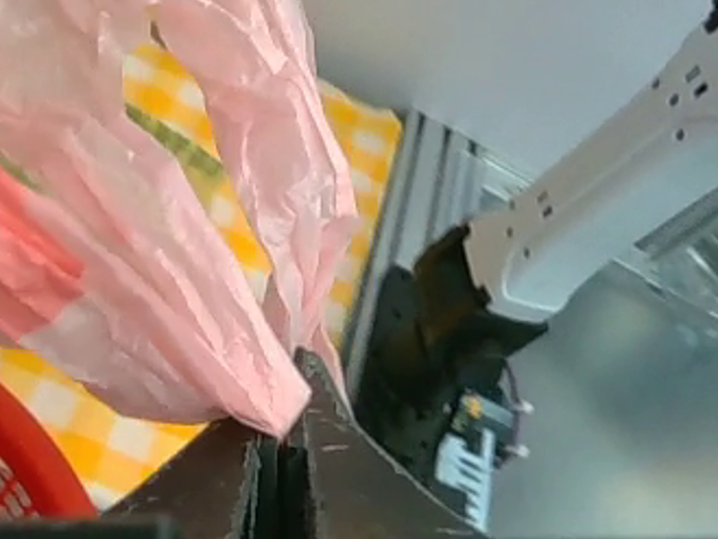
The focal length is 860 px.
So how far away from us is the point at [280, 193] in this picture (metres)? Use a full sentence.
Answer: Along the camera's viewing axis, the point at [280, 193] is 0.138 metres out.
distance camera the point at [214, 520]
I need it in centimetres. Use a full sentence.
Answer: In this image, the depth of the point at [214, 520] is roughly 7.8 centimetres.
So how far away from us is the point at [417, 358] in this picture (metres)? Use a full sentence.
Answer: The point at [417, 358] lies at roughly 0.596 metres from the camera.
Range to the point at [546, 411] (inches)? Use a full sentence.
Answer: Along the camera's viewing axis, the point at [546, 411] is 28.1 inches out.
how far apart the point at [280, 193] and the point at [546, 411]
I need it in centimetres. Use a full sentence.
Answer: The straight-line distance between the point at [280, 193] and the point at [546, 411] is 61.2 centimetres.
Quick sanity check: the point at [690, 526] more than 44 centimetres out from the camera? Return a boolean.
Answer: True
